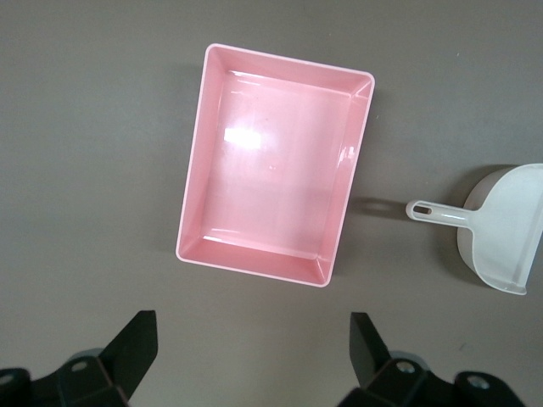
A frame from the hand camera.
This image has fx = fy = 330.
Q1. I need to know whether the handle is less than 290 mm from the hand's fingertips. (Y/N)
A1. N

